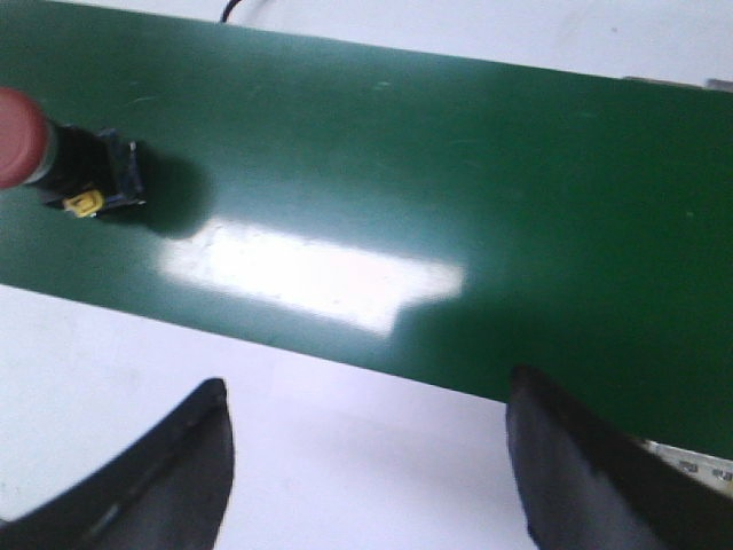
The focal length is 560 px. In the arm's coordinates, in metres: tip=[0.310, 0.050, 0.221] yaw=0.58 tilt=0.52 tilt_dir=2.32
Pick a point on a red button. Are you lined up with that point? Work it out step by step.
Red button: pixel (24, 131)
Spot straight below the gripper: (405, 381)
Offset right in the image ≈ -0.114 m
Offset up in the image ≈ 0.085 m
Image right, in the arm's axes = (cos(yaw), sin(yaw)) = (cos(0.58), sin(0.58)) = (0.836, 0.548)
Image up, in the arm's axes = (-sin(yaw), cos(yaw)) = (-0.548, 0.836)
Move = offset right × image right + offset up × image up = -0.114 × (0.836, 0.548) + 0.085 × (-0.548, 0.836) = (-0.142, 0.009) m
Target = tip + move = (0.310, 0.050) + (-0.142, 0.009) = (0.168, 0.059) m
Distance to move = √((-0.142)² + 0.009²) = 0.142 m
Lined up (within 0.02 m)? 0.142 ≥ 0.02, so no
